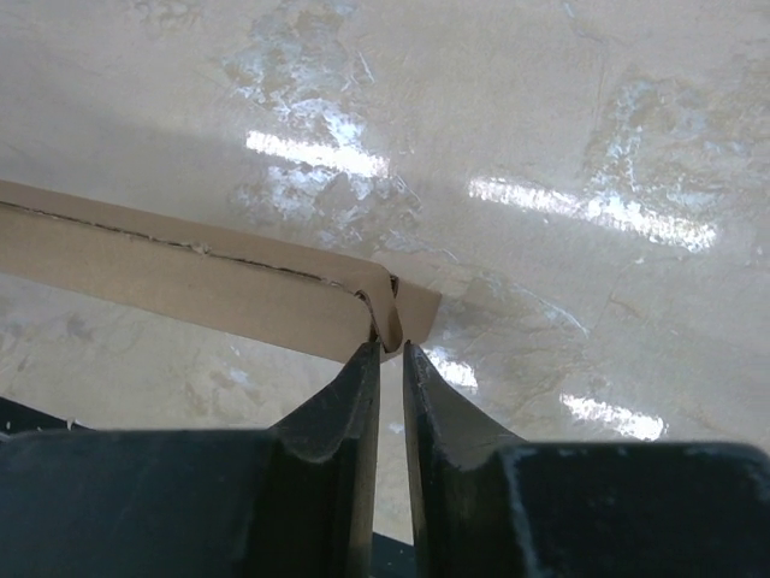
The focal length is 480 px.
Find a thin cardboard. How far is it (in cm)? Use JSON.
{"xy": [314, 301], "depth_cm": 15.9}
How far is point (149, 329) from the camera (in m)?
0.324
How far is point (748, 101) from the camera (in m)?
0.236
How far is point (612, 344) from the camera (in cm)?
26.0
